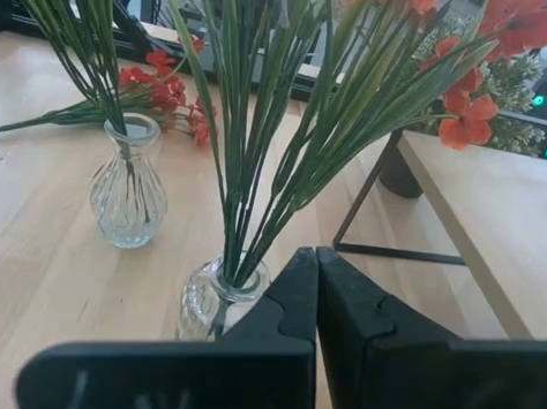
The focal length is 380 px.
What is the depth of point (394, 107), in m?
0.17
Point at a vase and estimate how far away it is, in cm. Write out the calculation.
Position in the image: (126, 196)
Opposite edges: (94, 184), (158, 178)
Size in pixels = sqrt((158 - 94)^2 + (184 - 178)^2) = 64 px
Real size ≈ 5.2 cm
Depth = focal length * real size / size in pixels = 380 * 5.2 / 64 = 30.9 cm
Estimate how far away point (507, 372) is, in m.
0.03
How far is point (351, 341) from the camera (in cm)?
7.0
